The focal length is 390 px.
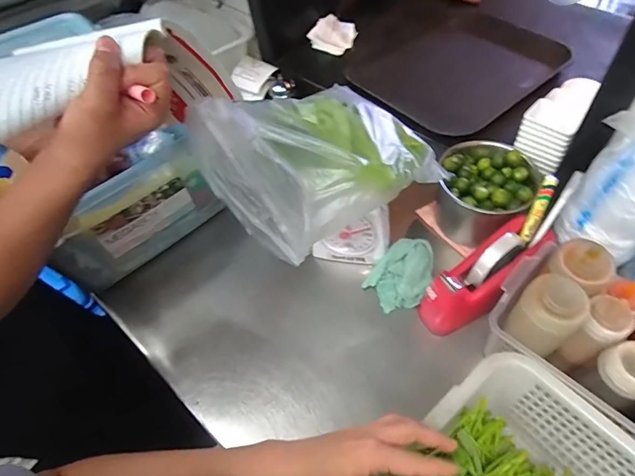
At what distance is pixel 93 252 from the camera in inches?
23.38

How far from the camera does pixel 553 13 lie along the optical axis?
3.047ft

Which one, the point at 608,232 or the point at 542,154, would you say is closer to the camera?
the point at 608,232

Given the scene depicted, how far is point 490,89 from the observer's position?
0.847 metres

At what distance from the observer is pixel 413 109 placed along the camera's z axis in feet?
2.877

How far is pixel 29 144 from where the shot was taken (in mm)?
397

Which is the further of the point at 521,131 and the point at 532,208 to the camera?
the point at 521,131

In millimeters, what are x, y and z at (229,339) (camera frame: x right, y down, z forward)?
(-144, 171, 666)

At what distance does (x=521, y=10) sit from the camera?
0.973m

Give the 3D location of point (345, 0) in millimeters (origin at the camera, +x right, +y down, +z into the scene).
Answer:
(75, -606, 980)

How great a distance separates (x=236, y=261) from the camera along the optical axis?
31.76 inches

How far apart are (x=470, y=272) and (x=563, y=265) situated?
0.395 feet

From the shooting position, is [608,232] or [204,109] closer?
[204,109]

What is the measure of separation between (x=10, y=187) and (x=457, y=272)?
20.62 inches

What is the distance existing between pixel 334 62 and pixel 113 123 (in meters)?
0.687

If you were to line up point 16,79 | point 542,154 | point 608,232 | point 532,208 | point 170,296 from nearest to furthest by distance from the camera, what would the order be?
1. point 16,79
2. point 608,232
3. point 532,208
4. point 542,154
5. point 170,296

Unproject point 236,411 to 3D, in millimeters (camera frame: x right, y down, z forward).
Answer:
(-107, 235, 535)

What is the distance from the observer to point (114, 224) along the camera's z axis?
58.5 centimetres

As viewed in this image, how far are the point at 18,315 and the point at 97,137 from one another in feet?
1.864

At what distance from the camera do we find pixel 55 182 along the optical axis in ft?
1.276

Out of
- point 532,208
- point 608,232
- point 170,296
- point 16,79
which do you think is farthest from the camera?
point 170,296

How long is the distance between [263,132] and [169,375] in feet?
1.251

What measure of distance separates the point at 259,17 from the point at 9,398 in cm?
91.2
